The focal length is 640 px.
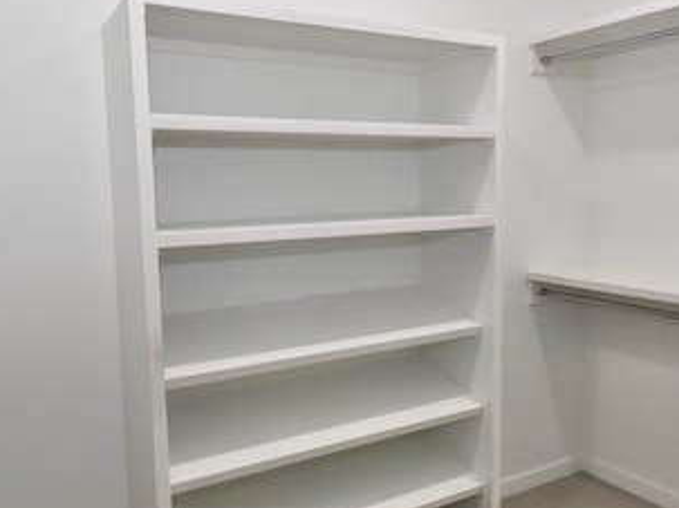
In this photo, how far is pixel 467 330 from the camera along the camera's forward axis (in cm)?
204

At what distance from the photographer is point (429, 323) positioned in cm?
205

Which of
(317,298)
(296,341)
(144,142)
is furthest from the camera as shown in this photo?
(317,298)

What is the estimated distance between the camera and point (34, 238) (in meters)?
1.76

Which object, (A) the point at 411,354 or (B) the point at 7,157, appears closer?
(B) the point at 7,157

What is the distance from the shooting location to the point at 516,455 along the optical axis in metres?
2.74

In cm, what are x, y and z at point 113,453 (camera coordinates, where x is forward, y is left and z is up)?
(190, 67, -60)

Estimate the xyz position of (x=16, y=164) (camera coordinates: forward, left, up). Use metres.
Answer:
(1.73, 0.86, 0.24)

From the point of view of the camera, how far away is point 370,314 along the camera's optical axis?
209 centimetres

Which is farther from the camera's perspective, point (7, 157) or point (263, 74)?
point (263, 74)

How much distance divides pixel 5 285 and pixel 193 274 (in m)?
0.53

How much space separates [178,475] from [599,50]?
2.22m

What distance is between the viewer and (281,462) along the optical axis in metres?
1.73

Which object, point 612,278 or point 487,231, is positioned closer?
point 487,231

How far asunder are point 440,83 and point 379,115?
0.78 feet

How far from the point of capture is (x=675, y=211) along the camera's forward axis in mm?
2496

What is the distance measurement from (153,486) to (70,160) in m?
0.91

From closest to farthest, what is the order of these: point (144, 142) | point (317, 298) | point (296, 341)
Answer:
point (144, 142)
point (296, 341)
point (317, 298)

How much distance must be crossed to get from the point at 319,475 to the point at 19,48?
1.59 m

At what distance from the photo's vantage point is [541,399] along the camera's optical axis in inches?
110

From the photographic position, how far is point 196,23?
1.70m

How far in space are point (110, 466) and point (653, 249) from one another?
7.15 feet

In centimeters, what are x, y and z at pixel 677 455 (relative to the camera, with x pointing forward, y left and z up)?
(254, -137, -82)
